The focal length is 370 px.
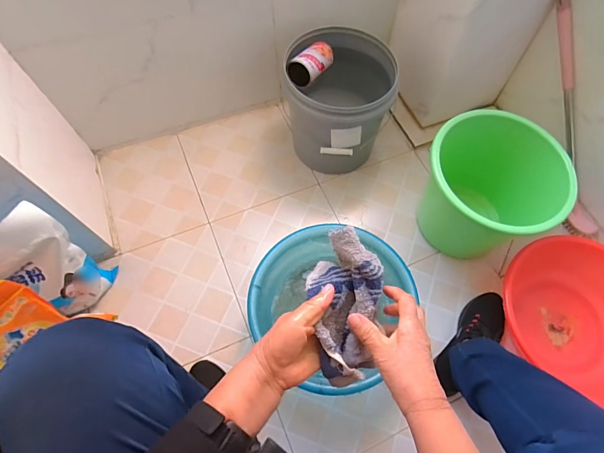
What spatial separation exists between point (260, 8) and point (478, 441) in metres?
1.004

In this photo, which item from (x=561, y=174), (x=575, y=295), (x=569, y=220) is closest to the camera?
(x=561, y=174)

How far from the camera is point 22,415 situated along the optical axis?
0.350 meters

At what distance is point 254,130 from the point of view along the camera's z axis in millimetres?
1023

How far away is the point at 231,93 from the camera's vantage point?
985mm

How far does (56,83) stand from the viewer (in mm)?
797

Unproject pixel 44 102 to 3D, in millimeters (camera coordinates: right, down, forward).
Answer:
(-521, -253, 791)

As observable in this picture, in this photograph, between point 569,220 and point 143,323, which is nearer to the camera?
point 143,323

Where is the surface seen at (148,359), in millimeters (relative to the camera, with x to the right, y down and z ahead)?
(-169, 149, 423)

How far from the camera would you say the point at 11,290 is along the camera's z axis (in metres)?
0.589

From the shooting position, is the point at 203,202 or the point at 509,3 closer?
the point at 509,3

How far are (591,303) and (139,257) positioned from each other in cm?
103.8

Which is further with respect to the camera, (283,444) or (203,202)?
(203,202)

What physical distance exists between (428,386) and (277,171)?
715mm

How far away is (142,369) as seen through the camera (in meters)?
0.409

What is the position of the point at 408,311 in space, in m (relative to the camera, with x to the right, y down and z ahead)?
(0.126, 0.100, 0.419)

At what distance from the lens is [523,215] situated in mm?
839

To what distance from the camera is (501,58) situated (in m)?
0.882

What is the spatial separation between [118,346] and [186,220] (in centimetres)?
54.4

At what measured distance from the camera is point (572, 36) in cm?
74.1

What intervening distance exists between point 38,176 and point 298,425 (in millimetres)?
650

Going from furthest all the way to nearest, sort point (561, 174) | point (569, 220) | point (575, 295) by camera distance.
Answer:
point (569, 220) > point (575, 295) > point (561, 174)

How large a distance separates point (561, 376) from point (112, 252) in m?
1.052
